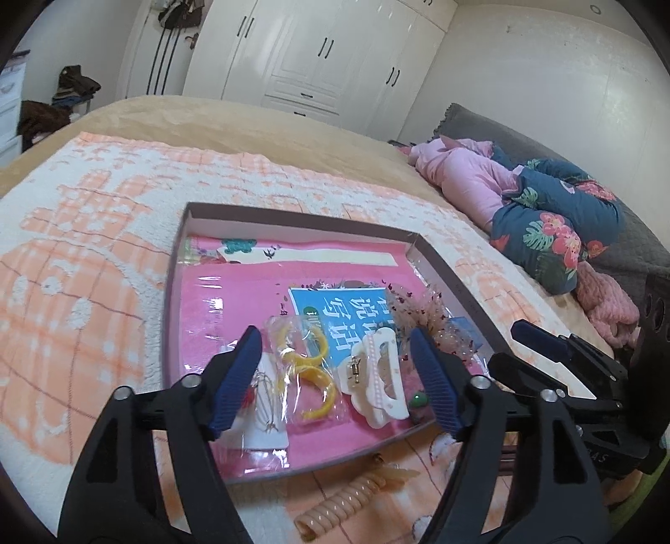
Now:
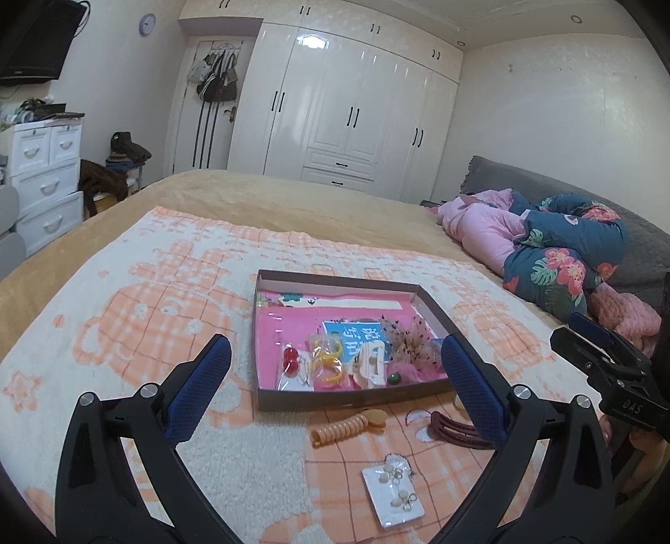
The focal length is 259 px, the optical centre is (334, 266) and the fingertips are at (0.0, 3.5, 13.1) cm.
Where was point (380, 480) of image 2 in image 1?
out of view
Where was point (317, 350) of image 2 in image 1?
[286, 354]
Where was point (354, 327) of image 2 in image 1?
[339, 298]
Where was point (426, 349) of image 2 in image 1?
[448, 337]
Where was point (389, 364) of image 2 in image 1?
[406, 370]
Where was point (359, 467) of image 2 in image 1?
out of view
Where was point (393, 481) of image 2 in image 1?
out of view
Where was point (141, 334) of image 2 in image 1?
[17, 335]
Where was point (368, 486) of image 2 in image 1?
out of view
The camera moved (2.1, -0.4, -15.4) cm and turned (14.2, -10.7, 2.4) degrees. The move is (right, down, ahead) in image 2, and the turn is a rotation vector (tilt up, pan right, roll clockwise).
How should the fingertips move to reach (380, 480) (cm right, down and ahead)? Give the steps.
In image 1: out of view, so can't triangulate
Depth: about 16.2 cm
Right of the camera: about 3.9 cm
Down from the camera: about 18.3 cm
Offset = (right, down, depth) - fingertips = (3.9, 18.3, 16.2) - (0.0, 3.5, 13.1) = (3.9, 14.8, 3.1) cm
Would the fingertips close on that exact spot? no
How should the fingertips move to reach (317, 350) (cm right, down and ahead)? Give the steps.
In image 1: (286, 354)
Lens distortion: small
Without the rotation = (286, 354) rotated by (-14.2, 10.7, -2.4) degrees = (338, 433)
Disparity in y = 433 - 350 = 83 px
Pixels from centre = 433 - 266 = 167 px
Depth = (focal length * move down - pixels from centre * move ahead) / disparity = (259 * (-0.4) - 167 * (-15.4)) / 83 = (-103.6 - (-2571.8)) / 83 = 2468.2 / 83 = 29.7 cm
Right of the camera: about -2.1 cm
Down from the camera: about 10.0 cm
Offset = (right, down, depth) - fingertips = (-2.1, 10.0, 29.7) - (0.0, 3.5, 13.1) = (-2.1, 6.5, 16.6) cm
Would the fingertips close on that exact spot? no
